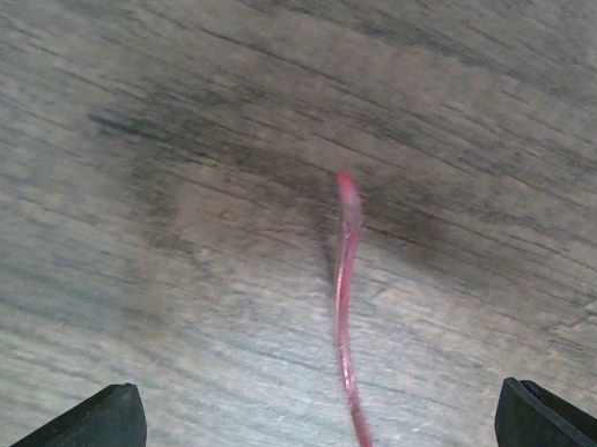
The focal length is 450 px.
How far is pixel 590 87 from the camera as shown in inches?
4.28

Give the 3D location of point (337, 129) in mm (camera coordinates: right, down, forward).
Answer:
(9, -22, 106)

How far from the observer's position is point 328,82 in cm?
10.3

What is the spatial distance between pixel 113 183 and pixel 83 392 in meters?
0.055

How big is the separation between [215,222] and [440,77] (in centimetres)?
6.2

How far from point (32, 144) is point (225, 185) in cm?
4.2

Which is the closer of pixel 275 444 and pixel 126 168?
pixel 126 168

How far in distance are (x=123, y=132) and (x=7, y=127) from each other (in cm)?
2.4

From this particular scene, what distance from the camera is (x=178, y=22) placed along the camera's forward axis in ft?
0.321

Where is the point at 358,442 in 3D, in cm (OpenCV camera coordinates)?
(1.7, 6.4, 12.7)

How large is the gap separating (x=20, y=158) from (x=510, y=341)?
0.431ft

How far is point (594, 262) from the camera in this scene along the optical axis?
4.74 inches

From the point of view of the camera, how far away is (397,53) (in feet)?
0.338

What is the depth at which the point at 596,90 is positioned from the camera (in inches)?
4.30

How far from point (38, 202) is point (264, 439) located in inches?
3.30

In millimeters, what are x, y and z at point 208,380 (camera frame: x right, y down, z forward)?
(-23, 41, 118)

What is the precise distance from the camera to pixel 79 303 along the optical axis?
0.110m

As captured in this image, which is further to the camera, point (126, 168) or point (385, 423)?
point (385, 423)

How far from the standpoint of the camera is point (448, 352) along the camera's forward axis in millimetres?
123

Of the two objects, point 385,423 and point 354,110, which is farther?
point 385,423

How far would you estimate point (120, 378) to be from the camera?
0.116 meters
